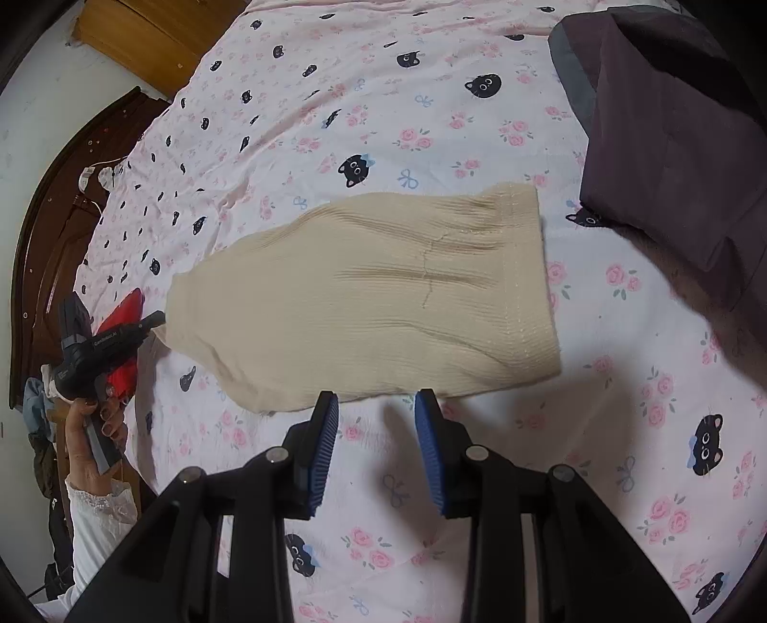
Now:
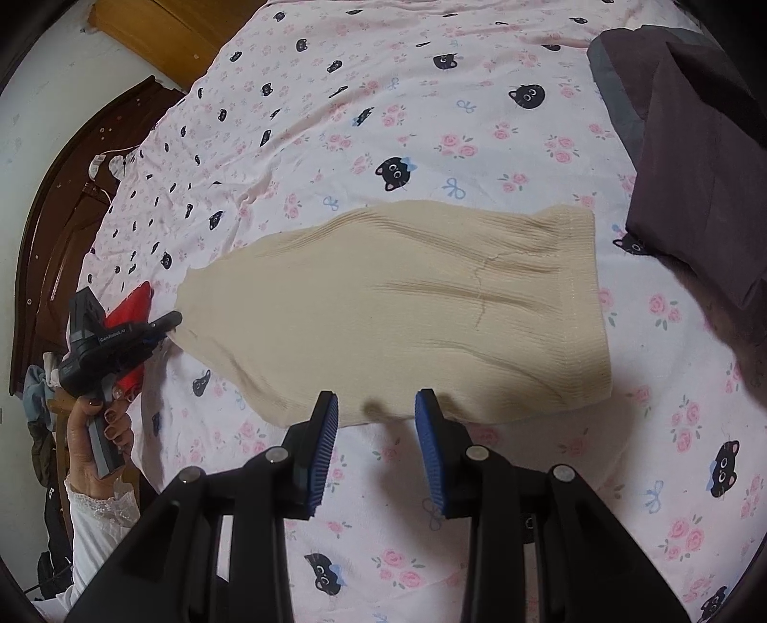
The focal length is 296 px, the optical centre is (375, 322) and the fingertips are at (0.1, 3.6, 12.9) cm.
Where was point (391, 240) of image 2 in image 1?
[350, 231]
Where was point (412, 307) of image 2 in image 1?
[368, 292]
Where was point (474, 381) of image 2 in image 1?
[426, 356]
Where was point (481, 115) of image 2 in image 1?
[438, 108]
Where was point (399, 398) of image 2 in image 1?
[359, 376]
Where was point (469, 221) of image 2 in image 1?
[417, 207]
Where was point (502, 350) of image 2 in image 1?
[449, 325]
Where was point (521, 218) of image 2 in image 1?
[464, 199]
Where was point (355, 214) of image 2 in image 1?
[319, 210]
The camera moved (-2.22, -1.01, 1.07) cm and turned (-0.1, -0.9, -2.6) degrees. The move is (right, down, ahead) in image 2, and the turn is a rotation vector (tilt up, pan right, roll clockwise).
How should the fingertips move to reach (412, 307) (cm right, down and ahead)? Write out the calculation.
Same point in image 1: (368, 292)
Lens distortion: small
Without the rotation = (368, 292) rotated by (0.1, 0.9, 2.6) degrees = (374, 291)
Shift in x = 374 − 412 = -38 px
Pixels from centre = 374 − 375 = -1 px
Depth = (focal length × move right − pixels from centre × move ahead) ÷ shift = (296 × (-2.22) − (-1) × 1.07) ÷ (-38) = (-657.12 − (-1.07)) ÷ (-38) = -656.05 ÷ (-38) = 17.3 cm
Right of the camera = (x − centre x) × depth ÷ focal length = (412 − 375) × 17.3 ÷ 296 = 2.2 cm
Down from the camera = (y − centre y) × depth ÷ focal length = (307 − 322) × 17.3 ÷ 296 = -0.9 cm
From the fingertips = (right, down, depth) − fingertips = (2.2, -0.9, 17.3) − (0.1, 3.6, 12.9) = (2.1, -4.5, 4.4) cm
Between the fingers? no
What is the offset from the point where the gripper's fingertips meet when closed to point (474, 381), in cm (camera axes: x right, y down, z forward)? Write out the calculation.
Same point in image 1: (426, 356)
Lens distortion: too large to triangulate
Estimated depth ≈ 13.2 cm
Right of the camera ≈ 4.6 cm
Down from the camera ≈ 2.8 cm
From the fingertips = (right, down, depth) − fingertips = (4.6, 2.8, 13.2) − (0.1, 3.6, 12.9) = (4.5, -0.8, 0.3) cm
Between the fingers? maybe
